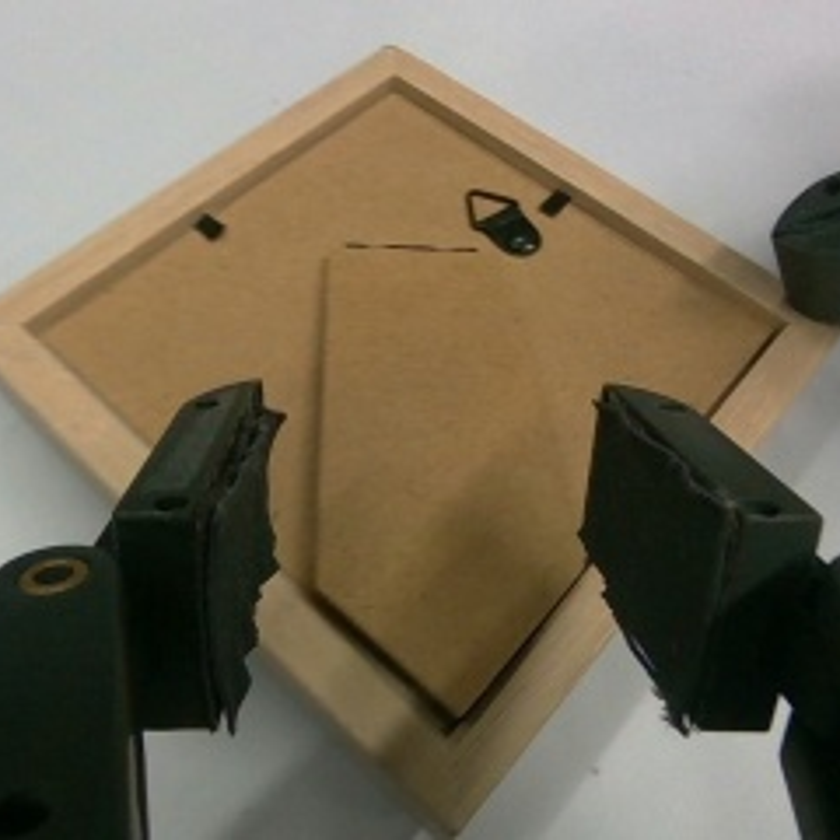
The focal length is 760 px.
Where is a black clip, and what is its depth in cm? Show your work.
Position in the image: (502, 225)
Endpoints: (466, 194), (540, 247)
Size in the image = √((540 − 466)² + (247 − 194)²) = 91 px
Physical size ≈ 2.0 cm
Depth = focal length × physical size / size in the image = 760 × 2.0 / 91 = 16.7 cm
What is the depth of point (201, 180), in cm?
15.9
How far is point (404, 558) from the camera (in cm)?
11.8
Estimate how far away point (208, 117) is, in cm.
21.3
